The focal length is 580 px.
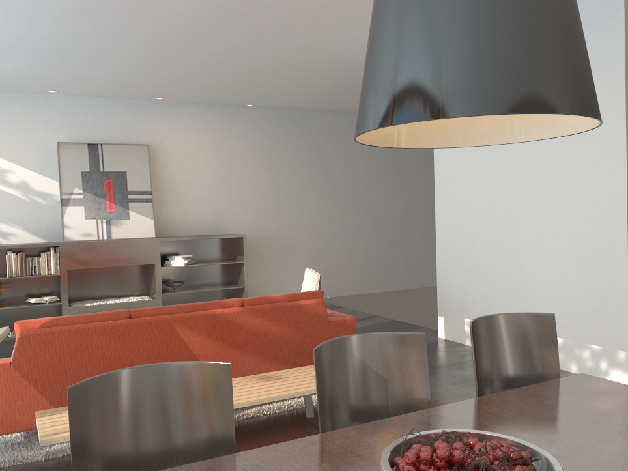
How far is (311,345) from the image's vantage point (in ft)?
13.9

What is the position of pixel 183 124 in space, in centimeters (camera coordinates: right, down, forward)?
(-195, -166, 861)

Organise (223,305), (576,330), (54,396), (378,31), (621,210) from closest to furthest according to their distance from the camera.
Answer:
(378,31)
(54,396)
(223,305)
(621,210)
(576,330)

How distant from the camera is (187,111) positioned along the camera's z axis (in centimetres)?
863

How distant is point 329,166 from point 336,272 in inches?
71.5

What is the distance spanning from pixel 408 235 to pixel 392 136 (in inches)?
359

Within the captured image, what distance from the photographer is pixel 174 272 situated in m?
8.44

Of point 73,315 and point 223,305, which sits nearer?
point 73,315

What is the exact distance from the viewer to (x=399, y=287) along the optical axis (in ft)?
34.6

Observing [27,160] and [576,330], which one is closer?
[576,330]

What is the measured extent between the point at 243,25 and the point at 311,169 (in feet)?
14.9

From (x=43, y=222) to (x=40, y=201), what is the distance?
0.28m

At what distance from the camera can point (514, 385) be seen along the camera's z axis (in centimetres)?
248

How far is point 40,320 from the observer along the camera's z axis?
3.42m

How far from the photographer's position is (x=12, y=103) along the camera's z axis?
7539 mm

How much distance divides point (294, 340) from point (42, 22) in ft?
11.4

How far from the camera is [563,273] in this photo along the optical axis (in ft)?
16.4

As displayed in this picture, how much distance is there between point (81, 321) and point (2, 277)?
168 inches

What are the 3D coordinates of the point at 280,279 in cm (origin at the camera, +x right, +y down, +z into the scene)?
(-55, 72, 941)

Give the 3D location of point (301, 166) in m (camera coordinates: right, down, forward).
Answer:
(-0.21, -1.14, 9.55)

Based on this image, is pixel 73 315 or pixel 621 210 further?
pixel 621 210

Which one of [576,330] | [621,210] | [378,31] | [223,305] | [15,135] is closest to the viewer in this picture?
[378,31]

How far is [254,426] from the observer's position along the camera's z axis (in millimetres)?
3914
